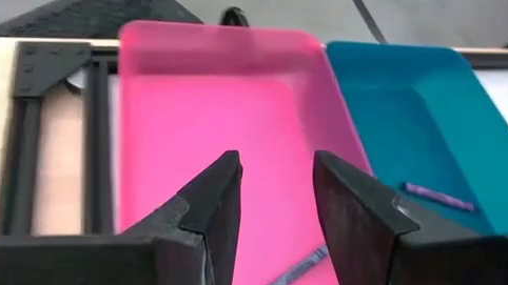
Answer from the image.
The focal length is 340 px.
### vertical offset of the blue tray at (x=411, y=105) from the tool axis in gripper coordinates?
Shift 0.084 m down.

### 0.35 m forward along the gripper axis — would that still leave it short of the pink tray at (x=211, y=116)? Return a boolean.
false

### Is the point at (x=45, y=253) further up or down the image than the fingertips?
In the image, the point at (x=45, y=253) appears further down.

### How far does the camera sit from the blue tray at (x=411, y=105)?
About 0.422 m from the camera.

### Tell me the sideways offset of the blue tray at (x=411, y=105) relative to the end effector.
0.196 m right.

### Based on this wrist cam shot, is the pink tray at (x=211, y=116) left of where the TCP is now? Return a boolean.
true

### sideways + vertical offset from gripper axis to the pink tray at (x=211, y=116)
Shift 0.043 m left and 0.063 m down.

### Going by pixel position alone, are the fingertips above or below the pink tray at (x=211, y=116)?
In the image, the fingertips are below the pink tray at (x=211, y=116).

